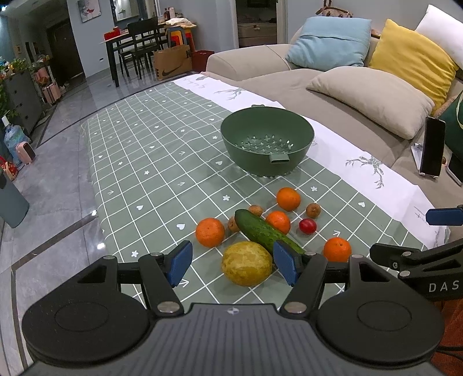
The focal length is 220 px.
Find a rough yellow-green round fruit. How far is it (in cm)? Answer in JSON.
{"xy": [246, 263], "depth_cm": 26.1}
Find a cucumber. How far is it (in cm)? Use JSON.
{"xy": [253, 226], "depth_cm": 30.5}
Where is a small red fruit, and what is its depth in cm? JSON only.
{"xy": [307, 225], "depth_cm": 33.3}
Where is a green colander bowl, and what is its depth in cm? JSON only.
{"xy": [267, 141], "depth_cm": 52.0}
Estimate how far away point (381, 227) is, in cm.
33.4
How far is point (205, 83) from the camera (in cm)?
86.1
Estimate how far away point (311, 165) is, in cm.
45.8
